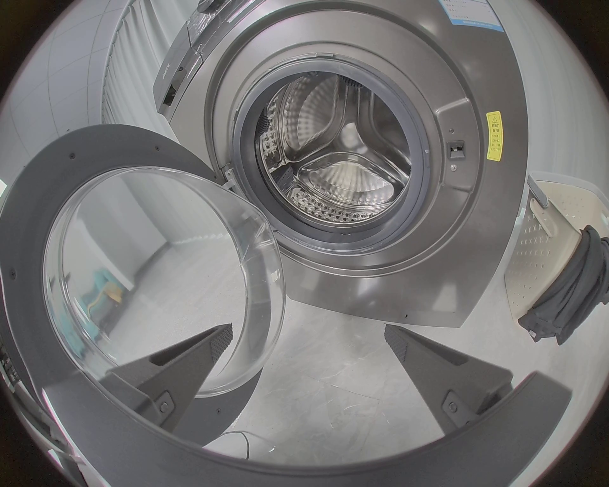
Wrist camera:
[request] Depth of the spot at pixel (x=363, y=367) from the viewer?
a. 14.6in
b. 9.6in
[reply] a
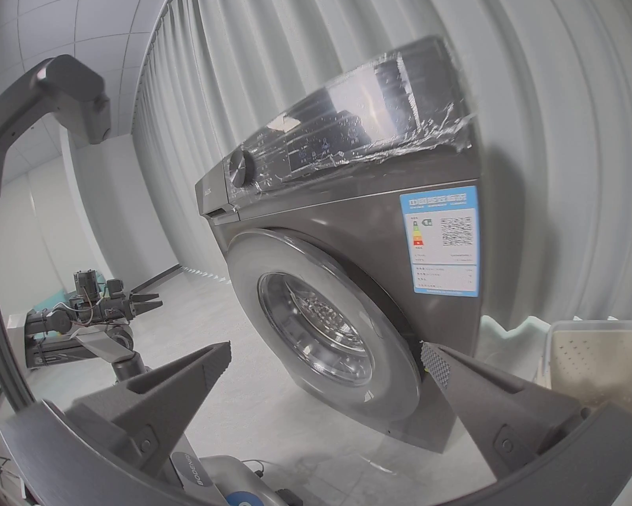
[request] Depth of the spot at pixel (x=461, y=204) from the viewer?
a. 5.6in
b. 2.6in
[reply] a
